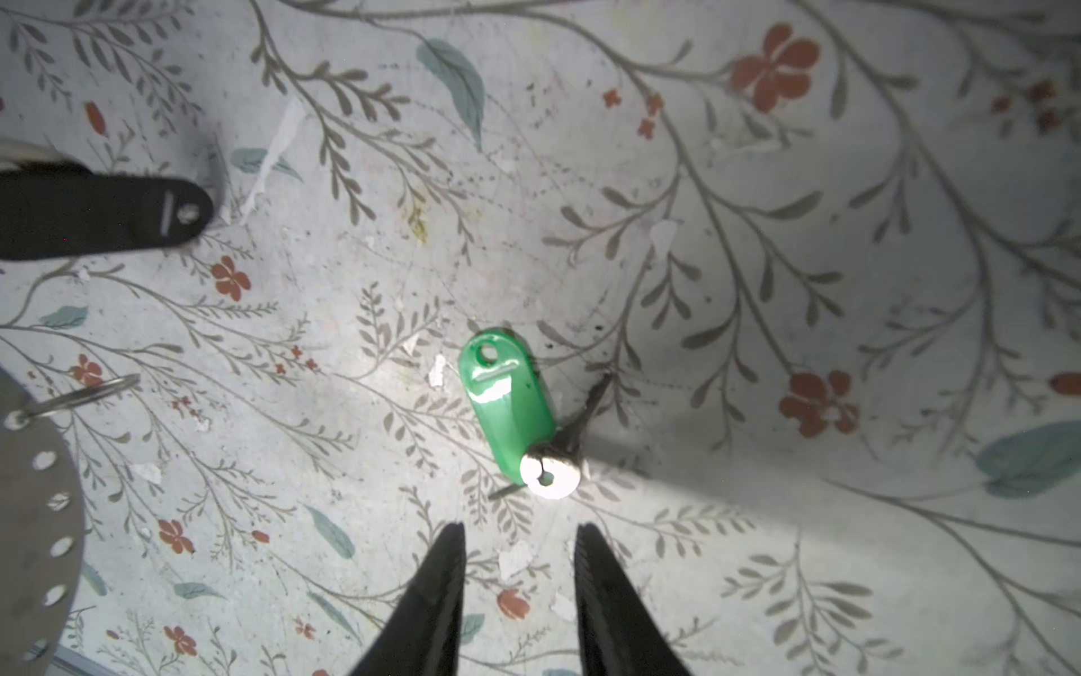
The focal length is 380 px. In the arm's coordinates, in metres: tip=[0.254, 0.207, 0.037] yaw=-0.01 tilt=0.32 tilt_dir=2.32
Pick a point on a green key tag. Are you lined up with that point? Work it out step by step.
Green key tag: at (501, 383)
Where the gripper would land: (533, 486)
Error right in the picture ~ -0.010 m
Error up in the picture ~ 0.030 m
Picture right, in the arm's axes = (cos(yaw), sin(yaw)) = (cos(-0.01), sin(-0.01)) = (1.000, -0.010)
Picture up, in the arm's axes = (-sin(yaw), cos(yaw)) = (0.010, 1.000)
Move = error right * picture right + error up * picture up = -0.010 * (1.000, -0.010) + 0.030 * (0.010, 1.000) = (-0.010, 0.030) m
Target = tip + move = (0.254, 0.207) + (-0.010, 0.030) = (0.244, 0.237) m
Distance to move = sqrt((-0.010)**2 + 0.030**2) = 0.032 m
Lined up (within 0.02 m)? 0.032 >= 0.02, so no
